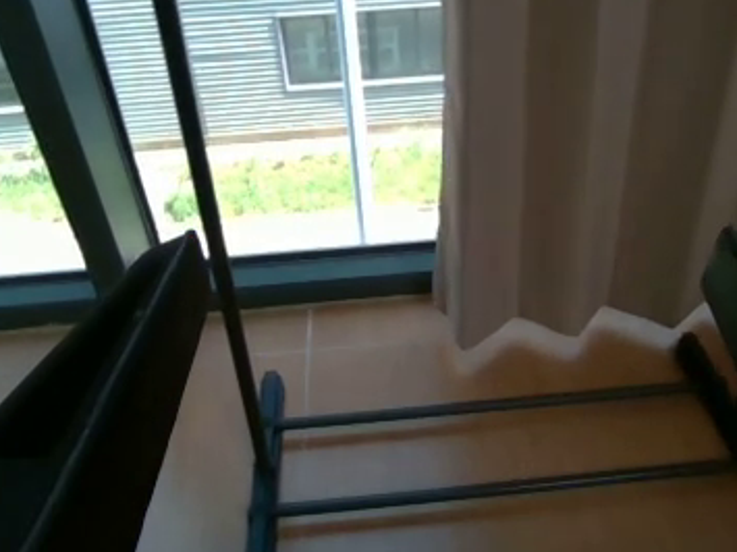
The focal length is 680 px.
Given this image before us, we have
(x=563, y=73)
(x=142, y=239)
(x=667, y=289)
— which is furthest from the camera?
(x=142, y=239)

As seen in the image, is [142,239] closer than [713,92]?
No

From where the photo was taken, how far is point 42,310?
1472 millimetres

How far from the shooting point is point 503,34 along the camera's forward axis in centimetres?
96.2

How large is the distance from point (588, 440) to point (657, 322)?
10.42 inches

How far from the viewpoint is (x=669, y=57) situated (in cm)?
98.4

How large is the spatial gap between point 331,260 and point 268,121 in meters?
0.348

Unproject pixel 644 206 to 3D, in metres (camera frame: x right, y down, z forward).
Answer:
(0.461, -0.117, 1.106)

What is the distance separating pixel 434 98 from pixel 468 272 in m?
0.383

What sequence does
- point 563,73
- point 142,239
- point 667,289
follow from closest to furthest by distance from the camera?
point 563,73
point 667,289
point 142,239

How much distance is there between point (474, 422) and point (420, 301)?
349mm

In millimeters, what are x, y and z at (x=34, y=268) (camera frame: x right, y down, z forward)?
(-710, -16, 1489)

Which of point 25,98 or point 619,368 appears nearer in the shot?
point 25,98

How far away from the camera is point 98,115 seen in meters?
1.208

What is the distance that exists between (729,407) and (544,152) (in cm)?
57.6

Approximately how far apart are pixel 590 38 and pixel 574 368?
65.3 centimetres

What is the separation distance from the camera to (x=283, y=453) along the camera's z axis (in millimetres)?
1325

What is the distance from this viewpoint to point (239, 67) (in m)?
1.254

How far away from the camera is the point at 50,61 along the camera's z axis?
1.048 metres

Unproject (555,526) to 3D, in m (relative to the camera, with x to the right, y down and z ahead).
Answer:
(0.310, 0.416, 1.104)

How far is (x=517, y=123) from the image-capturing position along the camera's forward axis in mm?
1021

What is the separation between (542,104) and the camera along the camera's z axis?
3.324 ft
